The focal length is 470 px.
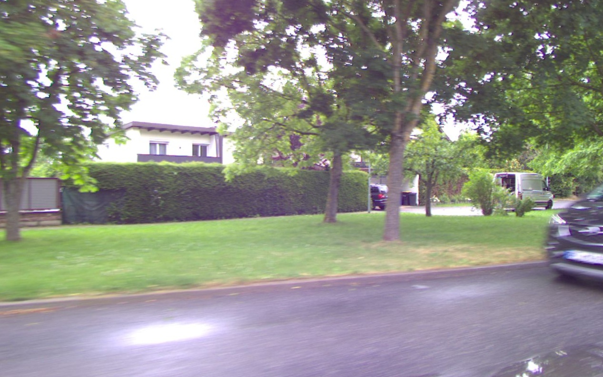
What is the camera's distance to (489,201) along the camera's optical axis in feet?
79.7

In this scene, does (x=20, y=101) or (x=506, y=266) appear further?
(x=20, y=101)

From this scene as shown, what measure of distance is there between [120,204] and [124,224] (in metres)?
2.30

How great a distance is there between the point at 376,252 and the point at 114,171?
1407cm

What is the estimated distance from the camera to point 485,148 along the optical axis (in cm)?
1701

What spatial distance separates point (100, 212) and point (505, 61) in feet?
51.2

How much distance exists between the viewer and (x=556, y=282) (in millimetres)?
6991

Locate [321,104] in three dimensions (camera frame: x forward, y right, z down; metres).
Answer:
(13.07, 0.55, -2.24)

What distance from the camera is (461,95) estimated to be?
12.4 meters

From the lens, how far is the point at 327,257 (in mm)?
7890

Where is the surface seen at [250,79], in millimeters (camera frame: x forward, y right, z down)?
(13222, -1473, -3004)

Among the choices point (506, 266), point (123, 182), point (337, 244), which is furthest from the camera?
point (123, 182)

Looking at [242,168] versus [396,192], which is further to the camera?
[242,168]

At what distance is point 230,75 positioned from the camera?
1854 centimetres

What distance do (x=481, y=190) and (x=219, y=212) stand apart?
1320 cm

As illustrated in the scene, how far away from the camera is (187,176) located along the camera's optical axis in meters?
21.3

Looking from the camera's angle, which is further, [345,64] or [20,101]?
[20,101]

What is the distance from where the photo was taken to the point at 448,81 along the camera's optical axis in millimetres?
12494

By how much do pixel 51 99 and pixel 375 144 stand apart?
8320mm

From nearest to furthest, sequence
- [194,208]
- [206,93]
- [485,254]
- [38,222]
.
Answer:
[485,254] → [206,93] → [38,222] → [194,208]

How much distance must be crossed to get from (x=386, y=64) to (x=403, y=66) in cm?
93

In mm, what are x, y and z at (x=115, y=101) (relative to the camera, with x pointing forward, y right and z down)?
(13277, -5472, -2440)

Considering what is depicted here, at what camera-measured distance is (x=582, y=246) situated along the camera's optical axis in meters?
7.09
